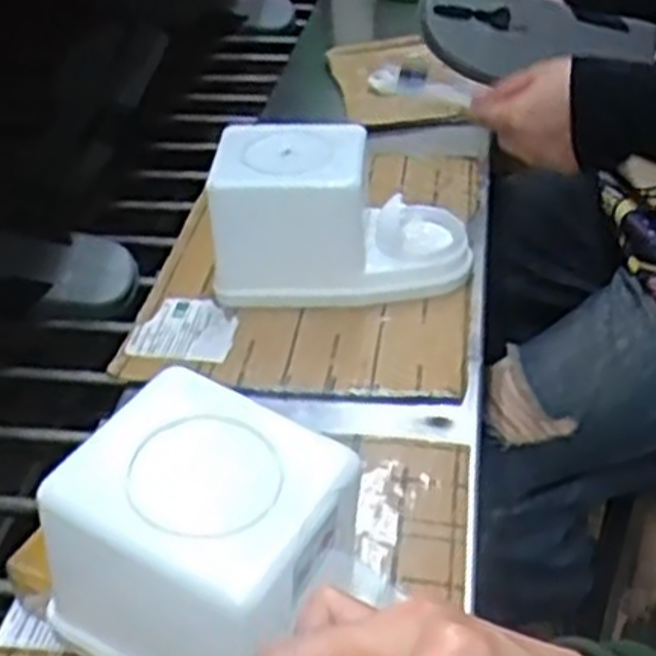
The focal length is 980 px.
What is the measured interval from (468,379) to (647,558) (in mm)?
599

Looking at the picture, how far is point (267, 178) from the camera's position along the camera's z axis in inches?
27.03

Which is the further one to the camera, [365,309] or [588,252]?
[588,252]

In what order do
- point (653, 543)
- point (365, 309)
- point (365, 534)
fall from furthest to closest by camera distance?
point (653, 543), point (365, 309), point (365, 534)

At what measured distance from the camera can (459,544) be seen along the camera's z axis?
548 millimetres

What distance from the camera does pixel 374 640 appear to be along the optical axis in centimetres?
27.2

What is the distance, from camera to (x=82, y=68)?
1138mm

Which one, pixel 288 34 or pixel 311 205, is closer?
pixel 311 205

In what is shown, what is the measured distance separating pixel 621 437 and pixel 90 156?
0.578 m

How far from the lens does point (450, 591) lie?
520mm

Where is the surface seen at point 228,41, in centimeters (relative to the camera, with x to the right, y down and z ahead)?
(-13.4, -38.2, 130.1)

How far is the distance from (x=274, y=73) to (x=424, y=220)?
1.770ft

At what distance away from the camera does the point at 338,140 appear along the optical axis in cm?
73.0

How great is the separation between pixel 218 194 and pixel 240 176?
22 millimetres

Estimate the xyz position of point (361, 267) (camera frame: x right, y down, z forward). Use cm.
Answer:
(2.4, -4.4, 71.5)

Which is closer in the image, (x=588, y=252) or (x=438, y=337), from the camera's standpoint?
(x=438, y=337)

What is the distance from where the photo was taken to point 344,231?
0.695 m

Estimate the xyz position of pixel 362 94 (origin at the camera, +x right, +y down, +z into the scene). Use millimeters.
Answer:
(38, -253, 1056)

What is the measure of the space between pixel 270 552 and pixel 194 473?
4.9 centimetres

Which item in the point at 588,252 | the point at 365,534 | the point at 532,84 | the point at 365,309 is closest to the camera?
the point at 365,534

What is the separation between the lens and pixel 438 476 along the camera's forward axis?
587 mm

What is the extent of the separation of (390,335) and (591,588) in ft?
1.767

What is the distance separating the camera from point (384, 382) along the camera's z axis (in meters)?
0.661
